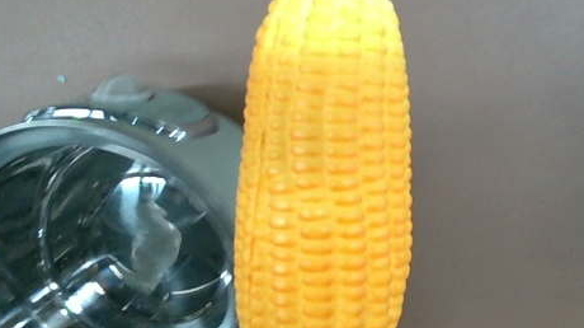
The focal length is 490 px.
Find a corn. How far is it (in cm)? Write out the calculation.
Location: (324, 176)
Endpoints: (241, 167), (409, 167)
Apparent size = 409 - 241 = 168 px
Real size ≈ 4.6 cm
Depth = focal length × real size / apparent size = 490 × 4.6 / 168 = 13.4 cm
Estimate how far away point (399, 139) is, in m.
0.133
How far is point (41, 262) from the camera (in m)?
0.363
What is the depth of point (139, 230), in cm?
38.6
